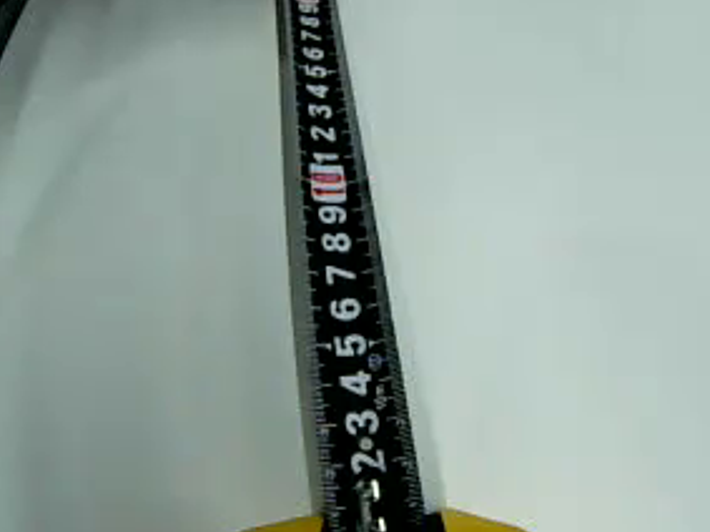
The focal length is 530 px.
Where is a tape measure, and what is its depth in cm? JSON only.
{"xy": [352, 377], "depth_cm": 12.5}
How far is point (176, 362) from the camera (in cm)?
14.3
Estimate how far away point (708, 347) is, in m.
0.137
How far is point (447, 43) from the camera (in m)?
0.189
